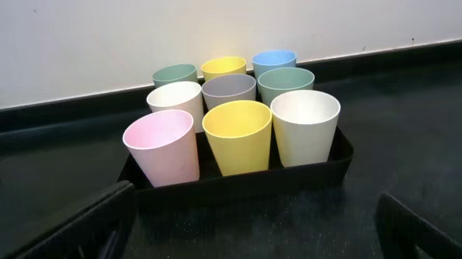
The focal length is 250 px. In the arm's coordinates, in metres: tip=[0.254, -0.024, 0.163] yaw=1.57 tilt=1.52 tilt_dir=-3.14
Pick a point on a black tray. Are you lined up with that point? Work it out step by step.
Black tray: pixel (326, 170)
Spot straight below the gripper: below the image
Error right in the image ≈ 0.067 m
Error up in the image ≈ 0.142 m
Image right, in the arm's axes = (cos(yaw), sin(yaw)) = (cos(1.57), sin(1.57)) = (0.001, 1.000)
Image up, in the arm's axes = (-sin(yaw), cos(yaw)) = (-1.000, 0.001)
Move = error right × image right + error up × image up = 0.067 × (0.001, 1.000) + 0.142 × (-1.000, 0.001) = (-0.142, 0.067) m
Target = tip + move = (0.254, -0.024) + (-0.142, 0.067) = (0.112, 0.043) m
Length of the move = √((-0.142)² + 0.067²) = 0.157 m
Lined up (within 0.02 m)? 0.157 ≥ 0.02, so no
